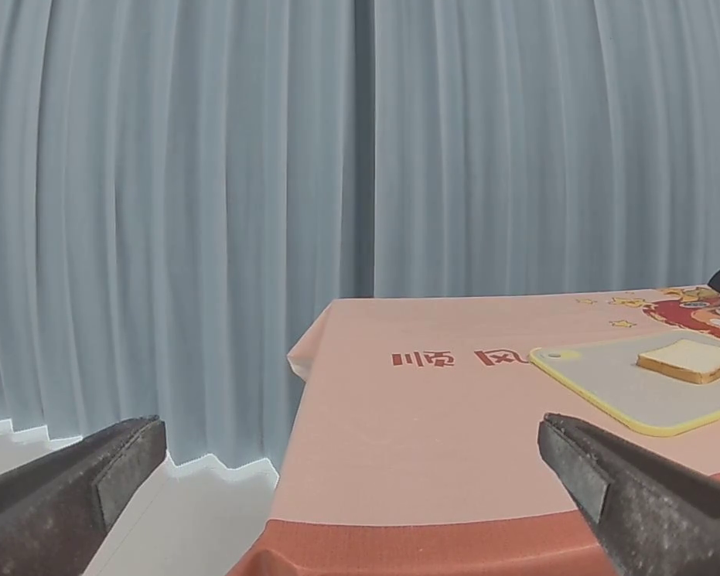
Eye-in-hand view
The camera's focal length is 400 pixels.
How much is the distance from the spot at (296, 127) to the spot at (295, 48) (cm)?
Approximately 25.4 centimetres.

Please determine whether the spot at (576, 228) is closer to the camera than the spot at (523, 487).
No.

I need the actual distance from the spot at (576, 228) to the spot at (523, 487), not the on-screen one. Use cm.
Approximately 118.7 centimetres.

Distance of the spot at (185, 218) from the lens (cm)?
Approximately 120.9 centimetres.

